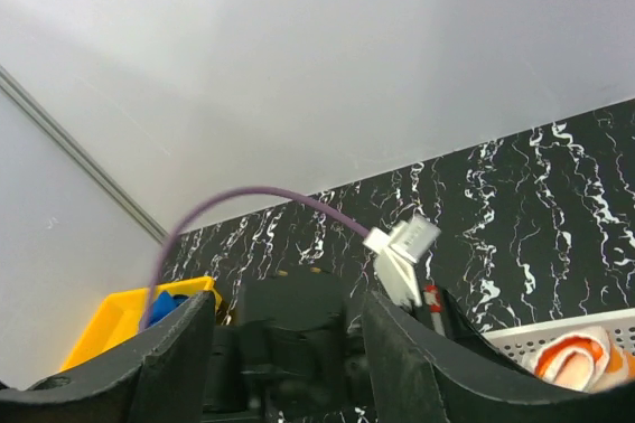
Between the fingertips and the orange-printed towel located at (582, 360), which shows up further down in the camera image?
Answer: the orange-printed towel located at (582, 360)
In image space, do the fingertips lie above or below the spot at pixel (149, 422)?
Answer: above
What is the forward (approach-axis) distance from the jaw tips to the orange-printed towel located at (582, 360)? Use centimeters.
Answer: 5.4
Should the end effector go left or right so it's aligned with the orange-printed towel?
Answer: right
